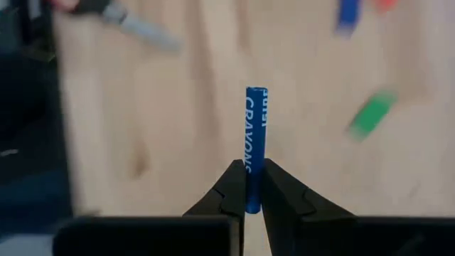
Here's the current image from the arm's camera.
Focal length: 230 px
Q1. To stop the blue crayon at (257, 92) from being pushed sideways into the green eraser at (377, 107), which side of the blue crayon at (257, 92) should a stopper go on, left or right, as the camera sees it?
A1. right

Q2. If the image is cropped to the columns between its right edge and the blue crayon at (257, 92)'s center, is the green eraser at (377, 107)'s center inside the crop?
A2. yes

